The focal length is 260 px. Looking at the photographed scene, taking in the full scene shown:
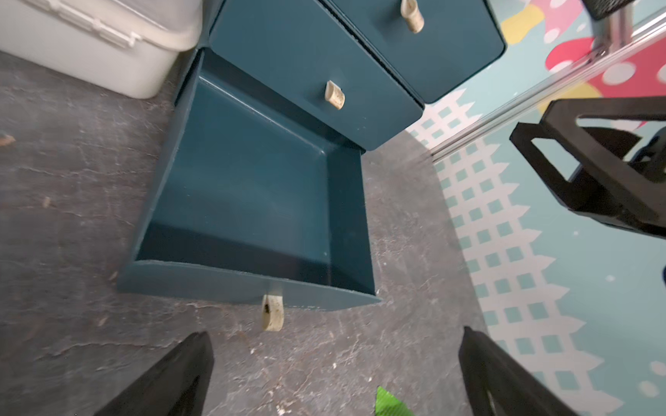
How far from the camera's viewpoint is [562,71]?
2.023 ft

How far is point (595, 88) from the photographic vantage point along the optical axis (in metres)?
0.586

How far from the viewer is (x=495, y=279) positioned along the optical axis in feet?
2.103

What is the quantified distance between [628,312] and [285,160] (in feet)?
2.155

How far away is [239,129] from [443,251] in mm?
466

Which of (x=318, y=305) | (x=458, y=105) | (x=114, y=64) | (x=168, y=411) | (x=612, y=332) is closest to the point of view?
(x=168, y=411)

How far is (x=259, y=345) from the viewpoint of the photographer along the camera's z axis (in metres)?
0.207

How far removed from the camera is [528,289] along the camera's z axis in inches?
23.08

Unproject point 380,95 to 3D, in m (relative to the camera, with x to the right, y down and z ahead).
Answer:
(0.042, -0.095, 0.230)

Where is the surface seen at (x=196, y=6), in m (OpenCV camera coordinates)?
(-0.088, -0.122, 0.164)

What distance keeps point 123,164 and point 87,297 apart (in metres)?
0.087

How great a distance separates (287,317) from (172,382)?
164mm

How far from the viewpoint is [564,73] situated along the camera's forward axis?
61.5cm

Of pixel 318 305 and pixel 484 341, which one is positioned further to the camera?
pixel 318 305

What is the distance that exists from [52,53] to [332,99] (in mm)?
183

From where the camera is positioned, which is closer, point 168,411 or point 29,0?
point 168,411

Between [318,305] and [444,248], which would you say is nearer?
[318,305]

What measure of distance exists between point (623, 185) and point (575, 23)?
624 millimetres

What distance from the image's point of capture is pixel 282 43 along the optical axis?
0.180 meters

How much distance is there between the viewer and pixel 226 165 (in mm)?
240

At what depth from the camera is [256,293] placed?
18.2 cm

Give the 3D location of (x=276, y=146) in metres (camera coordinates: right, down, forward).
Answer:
(-0.066, -0.068, 0.299)

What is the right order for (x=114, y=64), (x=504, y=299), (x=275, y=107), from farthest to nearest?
(x=504, y=299) → (x=275, y=107) → (x=114, y=64)
